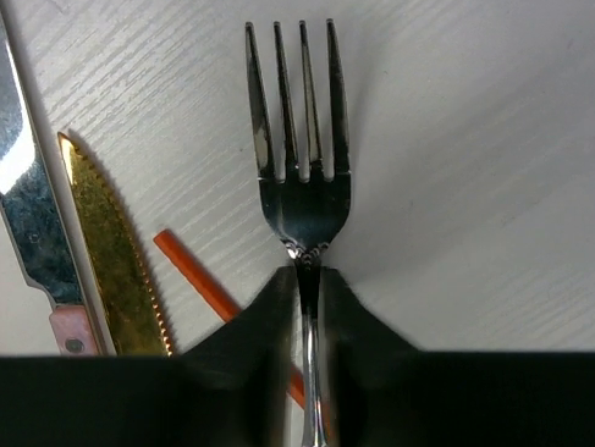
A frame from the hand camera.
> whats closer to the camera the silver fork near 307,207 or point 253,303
I'd say point 253,303.
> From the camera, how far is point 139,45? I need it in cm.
It's about 12.7cm away.
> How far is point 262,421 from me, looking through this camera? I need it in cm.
Depth: 7.1cm.
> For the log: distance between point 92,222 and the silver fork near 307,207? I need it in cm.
approx 6.5cm
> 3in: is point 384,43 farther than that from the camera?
yep
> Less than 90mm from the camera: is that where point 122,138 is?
nope
